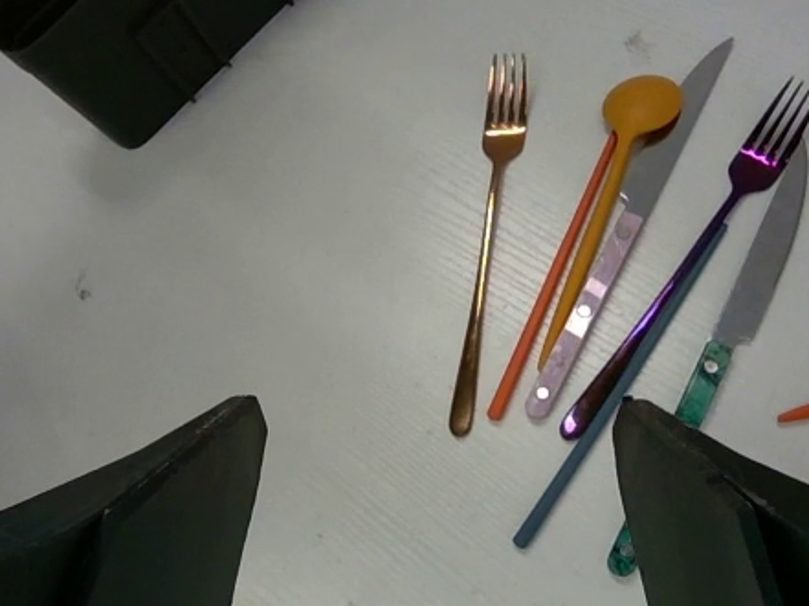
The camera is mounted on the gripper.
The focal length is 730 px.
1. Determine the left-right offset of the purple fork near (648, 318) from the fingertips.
right: 103 mm
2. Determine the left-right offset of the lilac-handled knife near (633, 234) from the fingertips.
right: 99 mm
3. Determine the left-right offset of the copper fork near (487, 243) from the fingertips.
right: 26 mm
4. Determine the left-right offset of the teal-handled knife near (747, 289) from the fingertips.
right: 149 mm
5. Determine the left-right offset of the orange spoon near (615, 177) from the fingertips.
right: 93 mm
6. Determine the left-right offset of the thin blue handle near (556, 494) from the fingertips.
right: 56 mm
